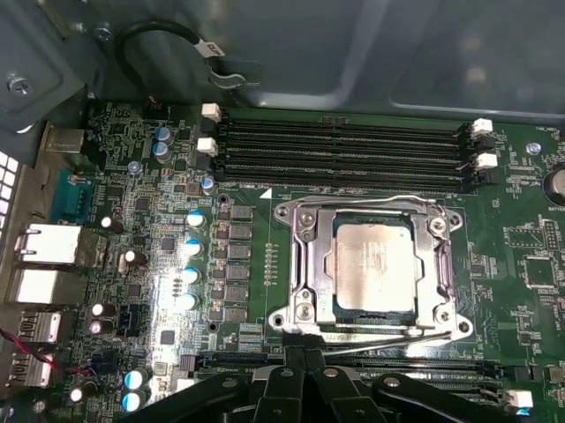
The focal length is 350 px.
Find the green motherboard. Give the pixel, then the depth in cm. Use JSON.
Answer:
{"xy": [141, 220], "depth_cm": 18.6}

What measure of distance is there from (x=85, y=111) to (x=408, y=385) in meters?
0.212

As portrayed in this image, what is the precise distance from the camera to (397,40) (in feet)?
0.506

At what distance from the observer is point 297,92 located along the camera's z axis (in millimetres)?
198

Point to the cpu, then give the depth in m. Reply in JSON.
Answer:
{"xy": [371, 263], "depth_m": 0.177}

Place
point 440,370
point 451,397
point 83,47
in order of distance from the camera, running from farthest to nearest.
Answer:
1. point 440,370
2. point 83,47
3. point 451,397

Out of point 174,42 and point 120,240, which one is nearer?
point 174,42

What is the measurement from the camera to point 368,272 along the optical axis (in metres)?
0.176

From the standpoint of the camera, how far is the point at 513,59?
0.162m

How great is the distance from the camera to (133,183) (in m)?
0.192

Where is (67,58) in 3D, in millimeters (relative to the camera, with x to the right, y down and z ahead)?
(-85, -63, 138)

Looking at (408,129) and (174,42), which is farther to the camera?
(408,129)

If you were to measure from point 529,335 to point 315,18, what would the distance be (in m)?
0.187

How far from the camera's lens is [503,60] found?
0.535ft

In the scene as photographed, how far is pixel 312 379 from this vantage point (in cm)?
11.6

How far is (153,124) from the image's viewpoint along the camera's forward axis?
7.94 inches

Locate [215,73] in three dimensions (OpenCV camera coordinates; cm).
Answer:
(-3.4, -7.5, 18.2)

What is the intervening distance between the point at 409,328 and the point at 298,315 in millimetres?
55

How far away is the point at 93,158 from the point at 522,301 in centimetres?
23.9
